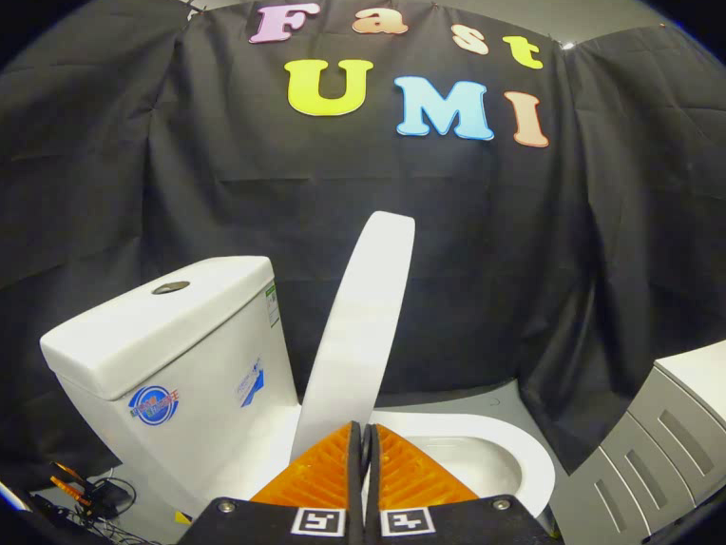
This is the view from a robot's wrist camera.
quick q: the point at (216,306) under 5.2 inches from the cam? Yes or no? no
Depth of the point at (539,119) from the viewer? 41.2 inches
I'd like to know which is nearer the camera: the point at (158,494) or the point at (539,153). the point at (158,494)
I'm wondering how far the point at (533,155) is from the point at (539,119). 8.9 inches
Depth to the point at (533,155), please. 42.4 inches
